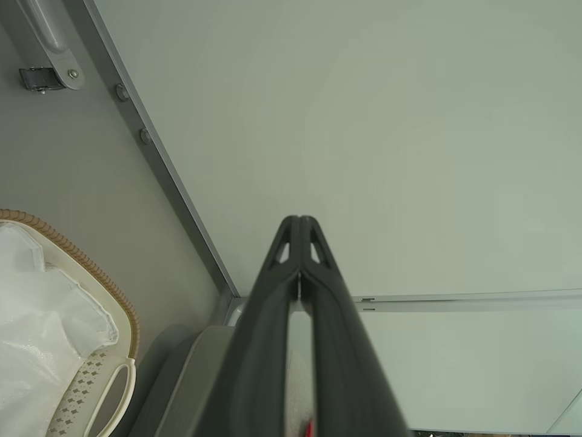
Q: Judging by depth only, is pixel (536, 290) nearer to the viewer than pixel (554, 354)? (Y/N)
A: Y.
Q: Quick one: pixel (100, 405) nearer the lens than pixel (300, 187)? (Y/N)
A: Y.
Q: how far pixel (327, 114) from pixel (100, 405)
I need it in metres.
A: 0.579 m.
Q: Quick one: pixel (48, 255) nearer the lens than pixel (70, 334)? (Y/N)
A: Y.
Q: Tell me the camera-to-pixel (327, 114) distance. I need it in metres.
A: 0.550 m.
